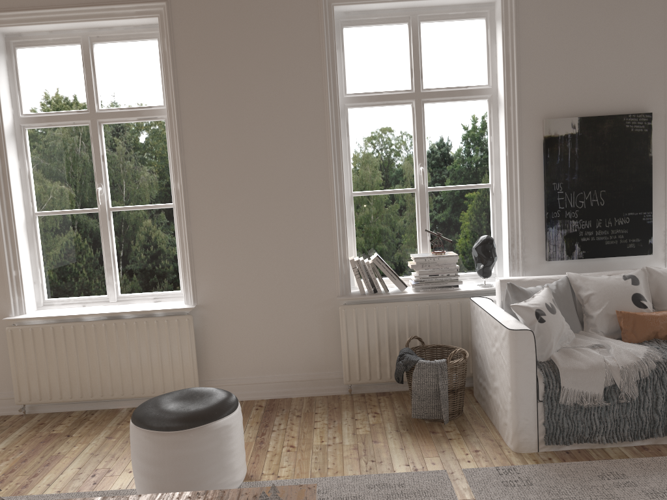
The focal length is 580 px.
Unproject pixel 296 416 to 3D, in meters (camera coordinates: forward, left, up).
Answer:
(3.53, 0.23, -1.02)

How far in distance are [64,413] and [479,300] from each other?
2.81 metres

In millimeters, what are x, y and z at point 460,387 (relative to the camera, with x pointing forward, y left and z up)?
(3385, -742, -803)

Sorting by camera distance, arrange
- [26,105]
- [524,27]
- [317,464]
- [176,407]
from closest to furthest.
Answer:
[176,407], [317,464], [524,27], [26,105]

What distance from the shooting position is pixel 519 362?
9.33ft

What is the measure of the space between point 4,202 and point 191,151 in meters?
1.27

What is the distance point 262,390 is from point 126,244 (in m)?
1.37

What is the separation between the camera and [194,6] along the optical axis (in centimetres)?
361

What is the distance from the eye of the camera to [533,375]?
2852 millimetres

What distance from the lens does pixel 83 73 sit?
3836mm

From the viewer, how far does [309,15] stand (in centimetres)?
362

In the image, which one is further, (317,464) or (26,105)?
(26,105)

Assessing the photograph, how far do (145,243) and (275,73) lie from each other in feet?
4.76

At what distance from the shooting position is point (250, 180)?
147 inches

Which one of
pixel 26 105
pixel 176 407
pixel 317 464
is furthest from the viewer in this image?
pixel 26 105

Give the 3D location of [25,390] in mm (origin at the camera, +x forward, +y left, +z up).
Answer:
(3796, 2027, -927)

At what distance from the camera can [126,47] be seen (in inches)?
151

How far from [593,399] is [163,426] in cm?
204

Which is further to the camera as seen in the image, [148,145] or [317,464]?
[148,145]

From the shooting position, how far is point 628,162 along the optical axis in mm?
3683

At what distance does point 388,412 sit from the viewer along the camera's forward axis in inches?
138

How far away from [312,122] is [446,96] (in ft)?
3.04
